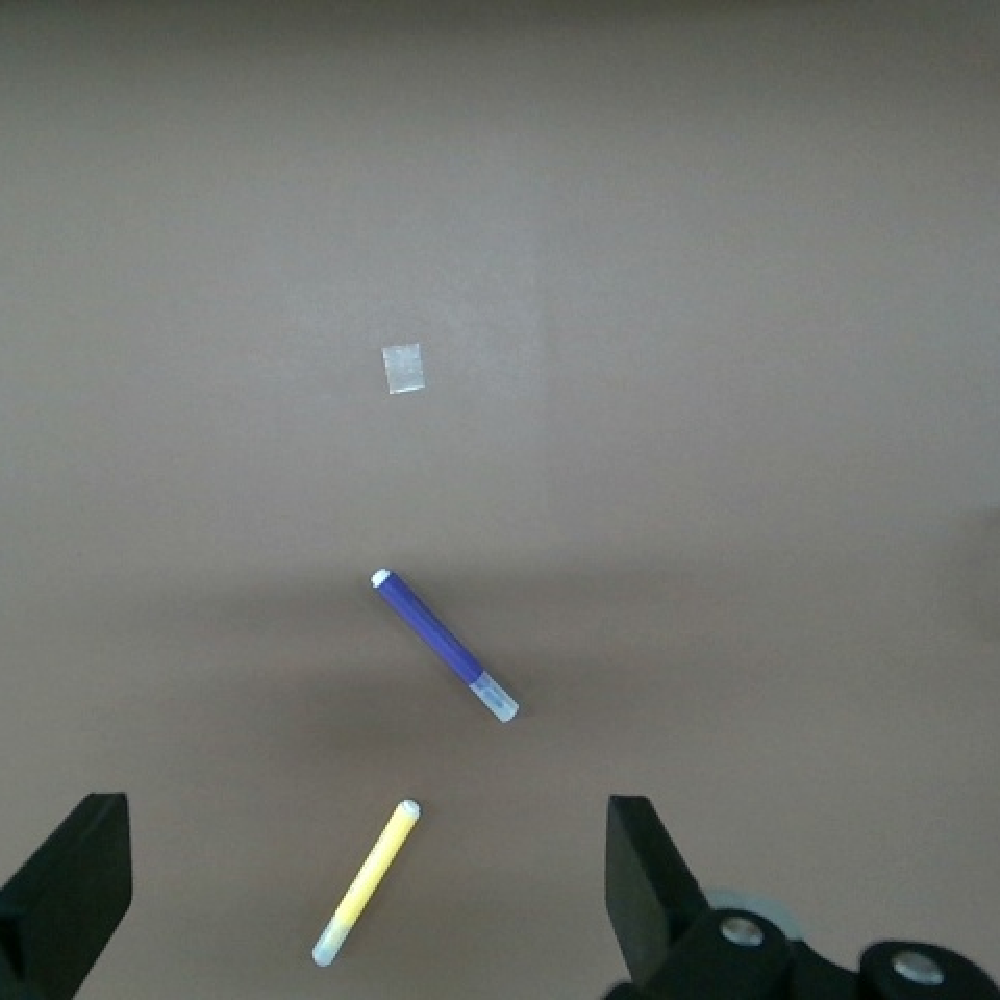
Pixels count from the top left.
Q1. Moving the yellow pen at (x=367, y=880) toward the dark purple pen at (x=444, y=646): up or down, as seen in the picture?
A1. Up.

Q2. Can you tell me which way the gripper should slide sideways to line up with the yellow pen at (x=367, y=880)?
A2. Left.

Q3. In the camera image, which side of the hand is the dark purple pen at (x=444, y=646) on: right or left?
A3. Right.

